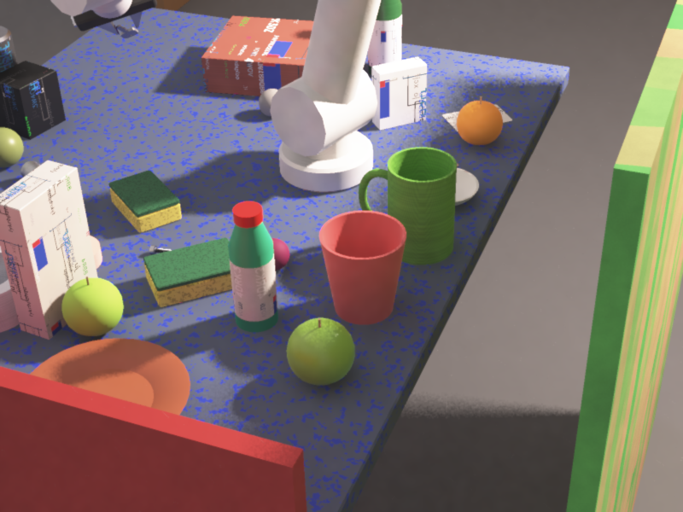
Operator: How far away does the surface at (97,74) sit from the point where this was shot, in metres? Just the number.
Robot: 1.71
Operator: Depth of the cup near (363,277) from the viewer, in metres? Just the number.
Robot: 1.14
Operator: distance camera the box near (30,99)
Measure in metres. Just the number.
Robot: 1.52
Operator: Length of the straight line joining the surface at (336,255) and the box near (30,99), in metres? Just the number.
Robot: 0.61
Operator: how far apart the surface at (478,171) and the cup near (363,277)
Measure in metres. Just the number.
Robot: 0.37
